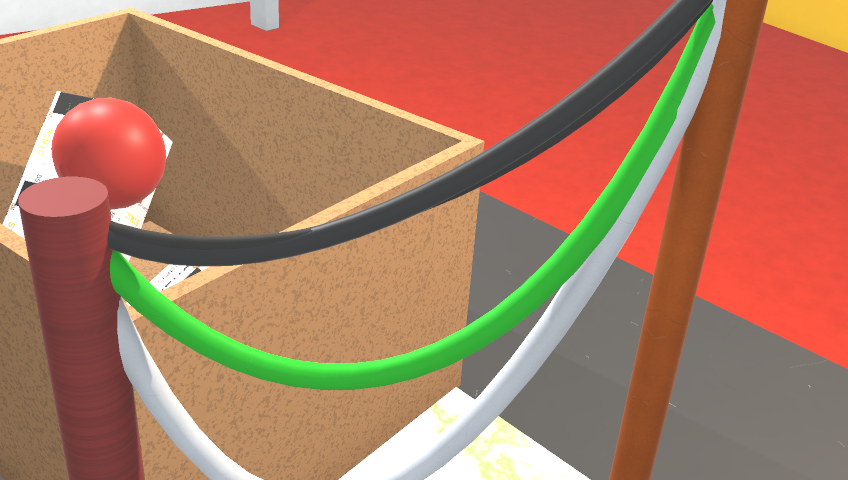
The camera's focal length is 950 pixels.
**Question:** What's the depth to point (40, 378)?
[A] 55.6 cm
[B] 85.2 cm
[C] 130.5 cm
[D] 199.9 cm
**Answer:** [A]

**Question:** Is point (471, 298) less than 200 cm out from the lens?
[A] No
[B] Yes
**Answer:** [B]

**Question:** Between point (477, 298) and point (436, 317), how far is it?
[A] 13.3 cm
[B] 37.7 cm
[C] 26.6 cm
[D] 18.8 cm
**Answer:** [D]

